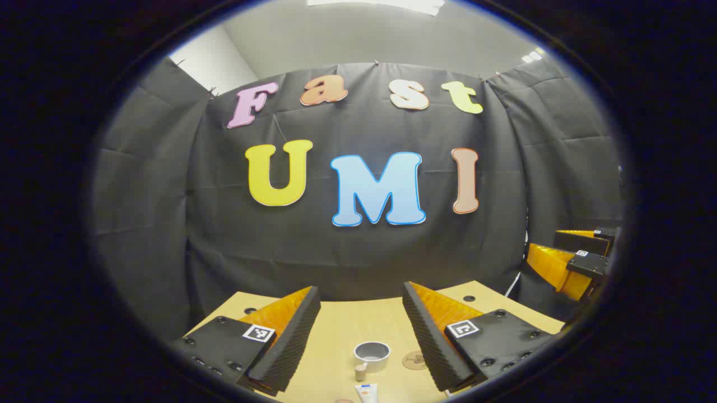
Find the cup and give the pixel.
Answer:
(372, 355)

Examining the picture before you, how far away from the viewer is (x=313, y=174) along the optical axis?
2.486ft

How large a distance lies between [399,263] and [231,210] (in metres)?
0.86

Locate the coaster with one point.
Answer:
(415, 360)

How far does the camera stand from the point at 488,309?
425 mm

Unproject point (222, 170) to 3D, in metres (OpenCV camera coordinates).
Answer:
(-0.723, -0.211, 0.743)

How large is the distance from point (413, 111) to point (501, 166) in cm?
55.7

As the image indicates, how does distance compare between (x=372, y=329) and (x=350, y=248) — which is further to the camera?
(x=350, y=248)

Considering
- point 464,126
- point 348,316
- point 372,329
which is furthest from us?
point 464,126

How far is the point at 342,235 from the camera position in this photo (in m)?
0.76

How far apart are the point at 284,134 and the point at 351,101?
377mm

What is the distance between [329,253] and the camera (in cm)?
75.7

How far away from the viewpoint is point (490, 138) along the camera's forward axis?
2.237 ft

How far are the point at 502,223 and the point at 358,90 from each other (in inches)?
42.10

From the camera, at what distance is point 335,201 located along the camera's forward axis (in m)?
0.76

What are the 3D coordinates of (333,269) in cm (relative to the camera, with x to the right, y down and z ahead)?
(-10.9, 32.7, 75.6)

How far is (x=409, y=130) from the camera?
2.448ft

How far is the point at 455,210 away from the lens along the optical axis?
70.8 centimetres

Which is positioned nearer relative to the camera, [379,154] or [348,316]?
[348,316]
